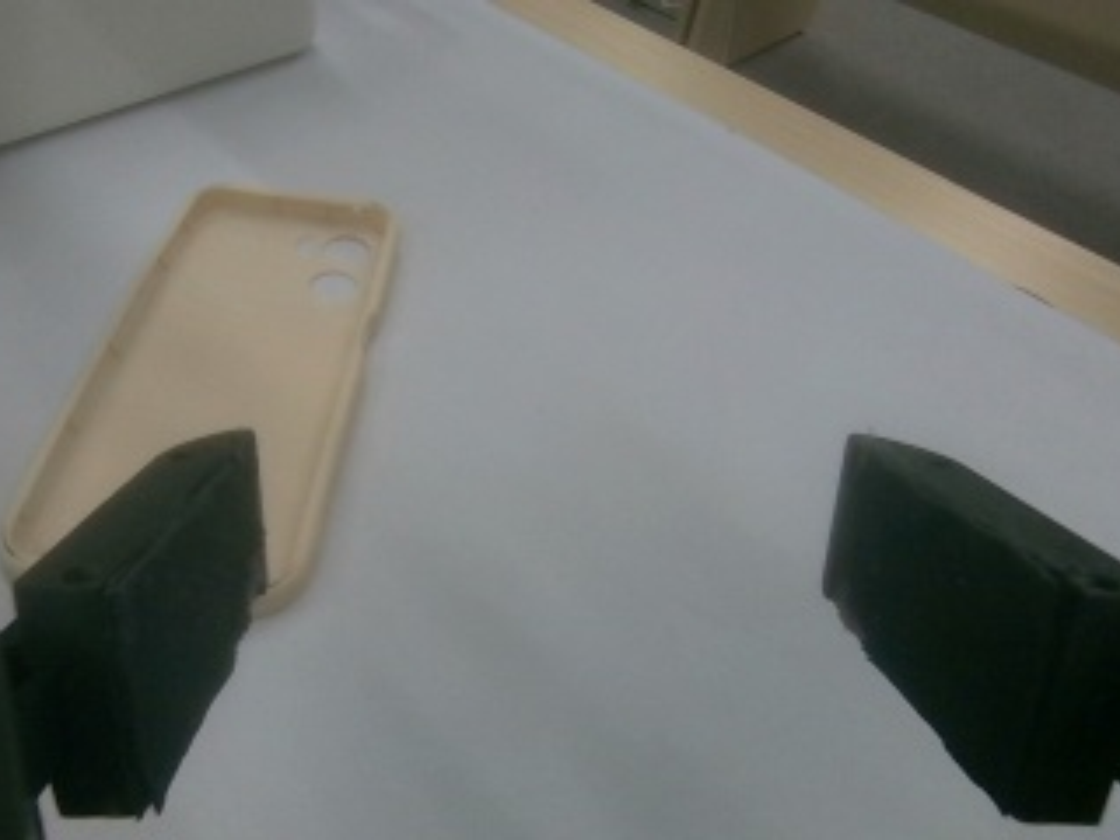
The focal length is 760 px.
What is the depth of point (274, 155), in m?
0.33
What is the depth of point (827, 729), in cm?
19.1
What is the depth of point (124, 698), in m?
0.07
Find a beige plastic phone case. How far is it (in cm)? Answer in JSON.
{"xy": [236, 351], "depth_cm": 25.2}
